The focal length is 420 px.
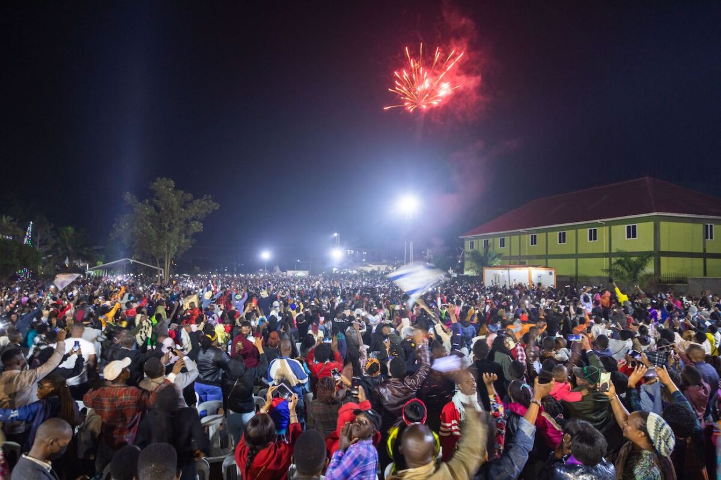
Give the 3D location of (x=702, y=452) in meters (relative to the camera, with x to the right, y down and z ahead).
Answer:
(2.75, 1.71, 3.35)

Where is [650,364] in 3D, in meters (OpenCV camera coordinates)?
(3.39, 1.46, 4.87)

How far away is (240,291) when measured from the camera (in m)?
20.8

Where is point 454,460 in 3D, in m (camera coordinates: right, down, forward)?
(0.59, 1.39, 2.62)

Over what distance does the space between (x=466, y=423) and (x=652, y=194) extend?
33870mm

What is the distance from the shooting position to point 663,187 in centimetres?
3159

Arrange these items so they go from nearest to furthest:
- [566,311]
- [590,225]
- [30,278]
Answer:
[566,311] → [590,225] → [30,278]

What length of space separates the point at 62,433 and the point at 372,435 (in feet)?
7.31

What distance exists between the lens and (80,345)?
622 cm

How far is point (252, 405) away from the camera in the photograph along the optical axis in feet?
16.5

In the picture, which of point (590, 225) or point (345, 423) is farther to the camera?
point (590, 225)

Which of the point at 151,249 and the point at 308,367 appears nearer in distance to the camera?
the point at 308,367

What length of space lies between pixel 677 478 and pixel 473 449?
214 cm

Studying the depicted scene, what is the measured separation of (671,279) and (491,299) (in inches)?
663

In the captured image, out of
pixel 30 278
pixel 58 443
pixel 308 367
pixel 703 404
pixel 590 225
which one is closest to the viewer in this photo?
pixel 58 443

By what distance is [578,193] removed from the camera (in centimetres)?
3828

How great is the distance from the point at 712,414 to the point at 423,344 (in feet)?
11.9

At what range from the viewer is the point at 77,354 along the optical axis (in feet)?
20.1

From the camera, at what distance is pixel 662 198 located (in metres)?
29.3

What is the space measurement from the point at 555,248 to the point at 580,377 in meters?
33.3

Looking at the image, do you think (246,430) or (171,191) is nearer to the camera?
(246,430)

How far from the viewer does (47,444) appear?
283 cm

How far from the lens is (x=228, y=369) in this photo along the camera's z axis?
18.4 ft
